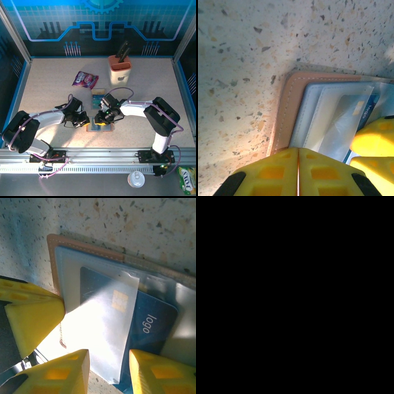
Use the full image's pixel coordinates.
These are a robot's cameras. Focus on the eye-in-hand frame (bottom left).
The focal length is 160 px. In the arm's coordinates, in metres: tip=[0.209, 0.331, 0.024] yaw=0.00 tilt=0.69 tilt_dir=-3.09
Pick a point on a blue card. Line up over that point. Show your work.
Blue card: at (156, 317)
Going straight down, the gripper lands at: (118, 348)
Error right in the picture: about 0.020 m
Error up in the picture: about 0.032 m
Picture right, in the arm's axes = (cos(yaw), sin(yaw)) = (cos(0.00), sin(0.00)) = (1.000, 0.000)
Picture up, in the arm's axes = (-sin(yaw), cos(yaw)) = (0.000, 1.000)
Move = error right * picture right + error up * picture up = 0.020 * (1.000, 0.000) + 0.032 * (0.000, 1.000) = (0.020, 0.032) m
Goal = tip + move = (0.209, 0.331) + (0.020, 0.032) = (0.229, 0.363) m
Length of the move = sqrt(0.020^2 + 0.032^2) = 0.038 m
Lined up before the move (within 0.02 m)? 0.038 >= 0.02, so no
